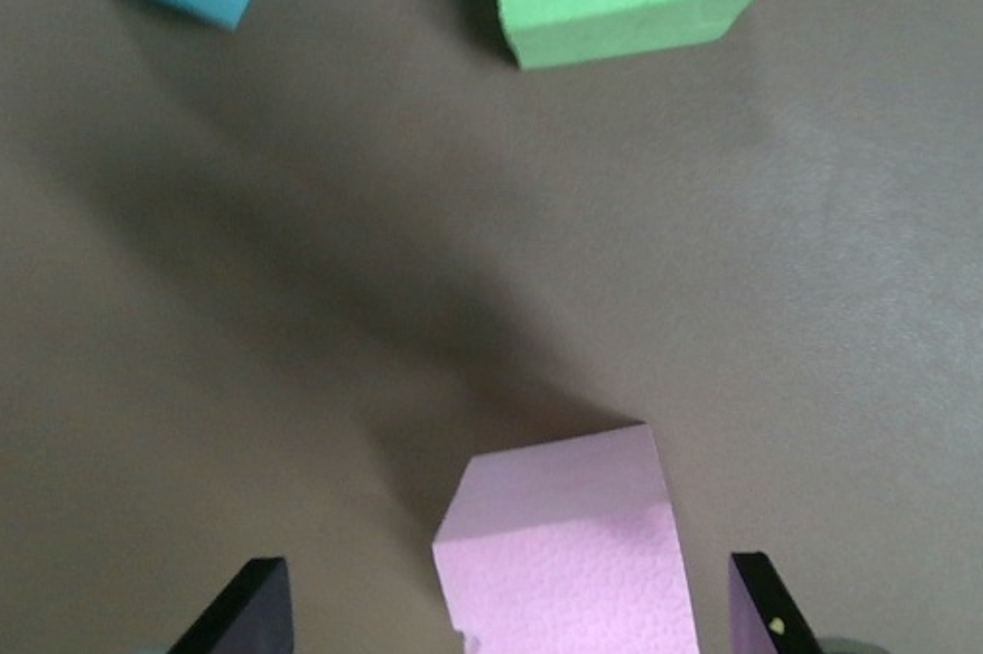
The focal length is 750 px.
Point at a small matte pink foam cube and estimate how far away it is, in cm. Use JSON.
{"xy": [559, 550], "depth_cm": 17.5}
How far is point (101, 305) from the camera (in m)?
0.24
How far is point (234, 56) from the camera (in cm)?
22.8
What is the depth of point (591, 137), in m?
0.23
